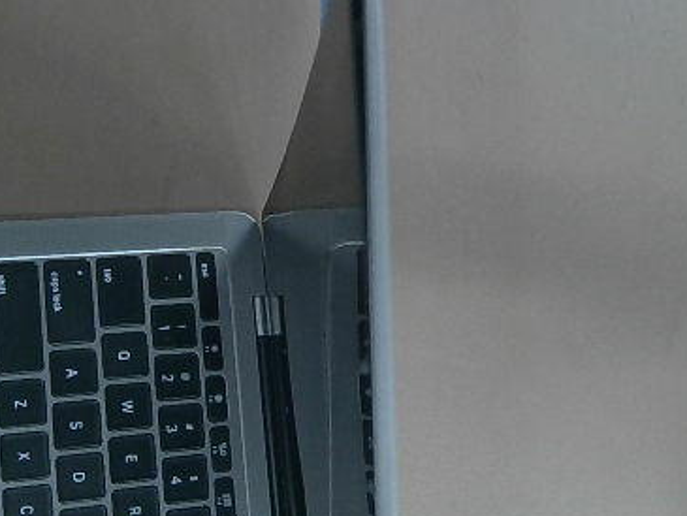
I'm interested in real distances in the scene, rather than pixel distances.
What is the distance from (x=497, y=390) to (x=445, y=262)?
2.23 inches

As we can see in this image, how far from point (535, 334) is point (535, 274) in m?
0.025

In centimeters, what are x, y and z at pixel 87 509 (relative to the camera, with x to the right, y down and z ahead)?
(-9.3, 9.1, 31.1)

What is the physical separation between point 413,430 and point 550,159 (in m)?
0.131

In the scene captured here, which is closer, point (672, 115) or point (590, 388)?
point (590, 388)

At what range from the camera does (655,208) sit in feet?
1.270

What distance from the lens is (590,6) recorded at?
15.67 inches

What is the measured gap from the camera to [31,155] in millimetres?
335

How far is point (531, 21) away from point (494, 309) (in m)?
0.128

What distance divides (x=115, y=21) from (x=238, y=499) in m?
0.193

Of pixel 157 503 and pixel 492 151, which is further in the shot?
pixel 492 151

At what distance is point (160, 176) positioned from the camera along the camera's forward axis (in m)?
0.345

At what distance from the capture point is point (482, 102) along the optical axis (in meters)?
0.379

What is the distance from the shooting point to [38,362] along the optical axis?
12.50 inches

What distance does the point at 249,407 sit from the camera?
0.330m

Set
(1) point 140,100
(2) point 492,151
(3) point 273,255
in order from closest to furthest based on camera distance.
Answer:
(3) point 273,255 < (1) point 140,100 < (2) point 492,151

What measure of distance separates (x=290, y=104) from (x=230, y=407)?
0.411 ft

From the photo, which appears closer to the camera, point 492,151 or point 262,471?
point 262,471

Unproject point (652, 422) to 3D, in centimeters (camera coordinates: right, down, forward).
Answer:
(13.0, 7.0, 36.8)

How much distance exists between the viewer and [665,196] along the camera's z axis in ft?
1.276

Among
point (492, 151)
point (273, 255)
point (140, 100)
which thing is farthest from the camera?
point (492, 151)

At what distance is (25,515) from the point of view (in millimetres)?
307

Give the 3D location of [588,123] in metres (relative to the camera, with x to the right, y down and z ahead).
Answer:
(0.106, -0.058, 0.387)
